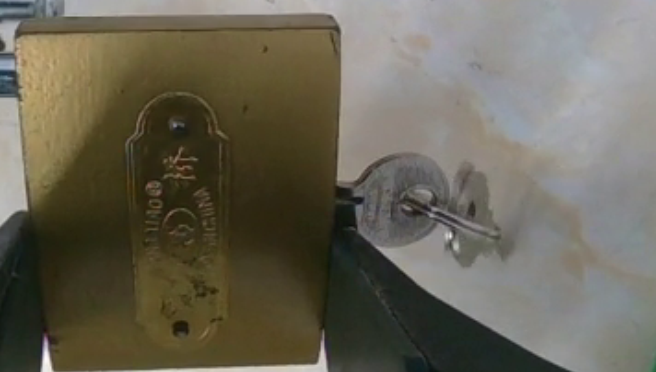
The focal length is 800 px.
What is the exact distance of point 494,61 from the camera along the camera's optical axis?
201 mm

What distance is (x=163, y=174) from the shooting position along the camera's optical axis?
124mm

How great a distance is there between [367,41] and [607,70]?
0.059 m

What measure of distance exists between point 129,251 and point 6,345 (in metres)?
0.041

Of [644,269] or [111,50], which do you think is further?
[644,269]

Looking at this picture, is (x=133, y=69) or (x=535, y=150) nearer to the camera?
(x=133, y=69)

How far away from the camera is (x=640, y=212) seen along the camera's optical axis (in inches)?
7.46

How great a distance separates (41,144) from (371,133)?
0.109 metres

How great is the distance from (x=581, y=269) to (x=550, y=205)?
0.016 m

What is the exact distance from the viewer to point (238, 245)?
0.132 m

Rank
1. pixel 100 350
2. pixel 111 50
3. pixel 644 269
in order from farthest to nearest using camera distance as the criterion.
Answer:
pixel 644 269 > pixel 100 350 > pixel 111 50

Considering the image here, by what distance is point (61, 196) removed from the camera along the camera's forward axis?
124 millimetres

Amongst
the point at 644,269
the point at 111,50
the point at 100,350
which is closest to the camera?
the point at 111,50

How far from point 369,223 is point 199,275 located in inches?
1.42

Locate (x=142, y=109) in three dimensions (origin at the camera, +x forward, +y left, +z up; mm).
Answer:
(120, 29, 12)

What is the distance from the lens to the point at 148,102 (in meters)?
0.120

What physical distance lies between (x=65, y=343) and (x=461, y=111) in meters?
0.114

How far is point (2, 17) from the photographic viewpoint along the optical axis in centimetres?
15.9

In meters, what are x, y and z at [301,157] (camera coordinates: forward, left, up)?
(0.128, 0.005, 0.005)

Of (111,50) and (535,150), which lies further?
(535,150)

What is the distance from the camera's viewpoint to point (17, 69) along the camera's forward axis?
11.7 cm

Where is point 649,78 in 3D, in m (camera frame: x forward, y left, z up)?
(0.188, -0.071, 0.025)

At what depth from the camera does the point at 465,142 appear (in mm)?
204
